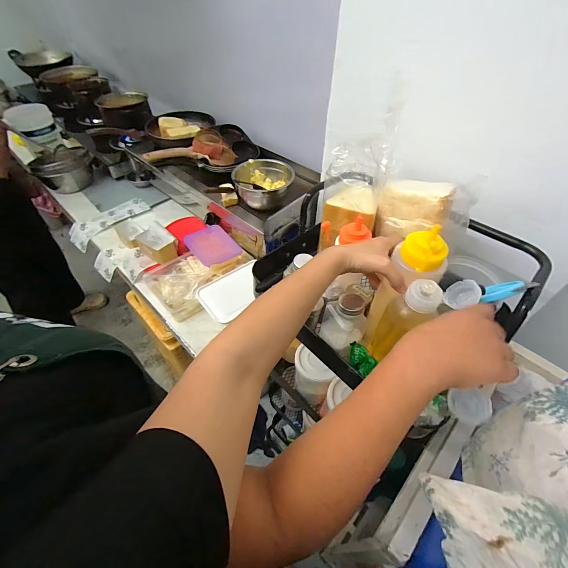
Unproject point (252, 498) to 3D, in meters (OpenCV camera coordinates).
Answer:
(-0.028, 0.191, 0.270)

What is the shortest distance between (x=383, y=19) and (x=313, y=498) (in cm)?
77.6

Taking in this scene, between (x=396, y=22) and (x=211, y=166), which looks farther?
(x=211, y=166)

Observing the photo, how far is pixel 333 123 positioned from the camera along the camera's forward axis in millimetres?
724

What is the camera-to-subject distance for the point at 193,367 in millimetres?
261

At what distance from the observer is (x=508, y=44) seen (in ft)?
1.728

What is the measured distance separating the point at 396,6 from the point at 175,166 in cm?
71.9

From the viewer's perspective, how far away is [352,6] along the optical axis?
57.6cm

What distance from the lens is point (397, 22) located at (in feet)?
1.901

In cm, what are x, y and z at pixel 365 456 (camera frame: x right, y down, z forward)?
(7.2, 15.2, 26.9)

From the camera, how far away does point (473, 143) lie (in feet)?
2.045

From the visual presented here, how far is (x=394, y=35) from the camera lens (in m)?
0.593

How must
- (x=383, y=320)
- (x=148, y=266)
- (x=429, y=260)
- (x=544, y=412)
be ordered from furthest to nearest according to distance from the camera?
1. (x=148, y=266)
2. (x=383, y=320)
3. (x=429, y=260)
4. (x=544, y=412)

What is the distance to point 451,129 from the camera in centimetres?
63.7

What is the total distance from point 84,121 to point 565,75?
1.720 m

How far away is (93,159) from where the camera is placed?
1.196 metres

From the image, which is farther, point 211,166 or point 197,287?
point 211,166

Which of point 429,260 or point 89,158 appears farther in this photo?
point 89,158

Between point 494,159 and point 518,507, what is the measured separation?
615mm

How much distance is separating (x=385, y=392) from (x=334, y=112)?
657 mm

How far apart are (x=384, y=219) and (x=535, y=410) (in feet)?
1.109

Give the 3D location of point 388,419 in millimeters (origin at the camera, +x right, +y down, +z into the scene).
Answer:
(94, 123, 276)

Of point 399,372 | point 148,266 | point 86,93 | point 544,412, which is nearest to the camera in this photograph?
point 399,372
